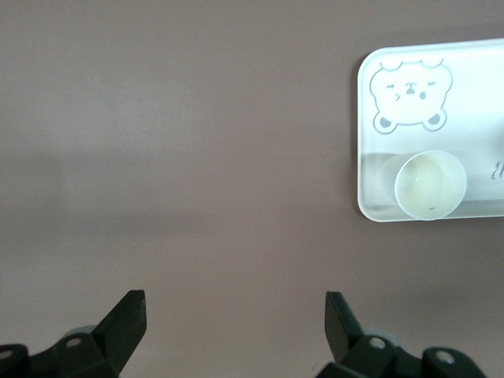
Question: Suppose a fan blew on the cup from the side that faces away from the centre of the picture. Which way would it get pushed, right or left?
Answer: left

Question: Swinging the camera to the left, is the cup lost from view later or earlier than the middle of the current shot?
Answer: earlier

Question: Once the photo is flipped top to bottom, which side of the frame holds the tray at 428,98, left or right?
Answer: right

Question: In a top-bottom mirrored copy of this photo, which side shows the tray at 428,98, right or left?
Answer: right

